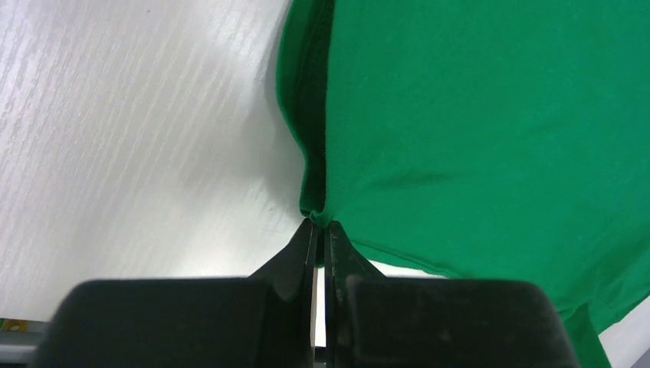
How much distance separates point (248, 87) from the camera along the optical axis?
0.141 m

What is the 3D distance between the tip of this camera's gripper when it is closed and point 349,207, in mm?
40

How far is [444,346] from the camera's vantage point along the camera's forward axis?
3.0 cm

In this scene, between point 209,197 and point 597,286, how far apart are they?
42.3cm

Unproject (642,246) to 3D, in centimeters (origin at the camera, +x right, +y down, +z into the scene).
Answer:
(33.8, 6.6, 34.9)

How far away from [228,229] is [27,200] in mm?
80

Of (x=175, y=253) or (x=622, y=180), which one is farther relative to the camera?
(x=622, y=180)

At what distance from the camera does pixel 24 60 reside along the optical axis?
0.364 feet

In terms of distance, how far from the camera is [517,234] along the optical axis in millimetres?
265

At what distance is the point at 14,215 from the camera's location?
13.0 cm

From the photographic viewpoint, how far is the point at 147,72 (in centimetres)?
12.5

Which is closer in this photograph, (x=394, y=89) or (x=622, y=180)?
(x=394, y=89)

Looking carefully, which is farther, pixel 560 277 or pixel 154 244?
pixel 560 277

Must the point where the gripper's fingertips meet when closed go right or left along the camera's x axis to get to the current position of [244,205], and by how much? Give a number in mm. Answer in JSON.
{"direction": "left", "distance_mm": 37}

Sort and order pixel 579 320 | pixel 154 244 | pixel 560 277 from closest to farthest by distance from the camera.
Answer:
1. pixel 154 244
2. pixel 560 277
3. pixel 579 320

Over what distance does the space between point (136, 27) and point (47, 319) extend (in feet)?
0.461

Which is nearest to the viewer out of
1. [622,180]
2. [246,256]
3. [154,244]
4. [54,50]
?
[54,50]

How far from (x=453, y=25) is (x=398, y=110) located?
4.7 centimetres

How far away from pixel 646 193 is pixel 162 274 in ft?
1.332

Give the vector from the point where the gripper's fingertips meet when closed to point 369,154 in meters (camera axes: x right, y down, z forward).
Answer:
(0.026, -0.034, 0.024)

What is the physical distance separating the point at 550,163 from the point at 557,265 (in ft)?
0.435

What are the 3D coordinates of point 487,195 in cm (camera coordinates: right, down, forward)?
(11.3, 0.7, 22.9)

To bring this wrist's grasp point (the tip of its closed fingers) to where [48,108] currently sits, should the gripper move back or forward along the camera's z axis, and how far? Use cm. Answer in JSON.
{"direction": "back", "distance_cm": 3.0}

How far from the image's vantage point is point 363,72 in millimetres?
154

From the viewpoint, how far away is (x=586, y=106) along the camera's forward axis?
0.729ft

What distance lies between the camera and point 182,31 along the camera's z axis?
12.4cm

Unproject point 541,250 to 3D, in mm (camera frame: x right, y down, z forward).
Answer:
(192, 58, 290)
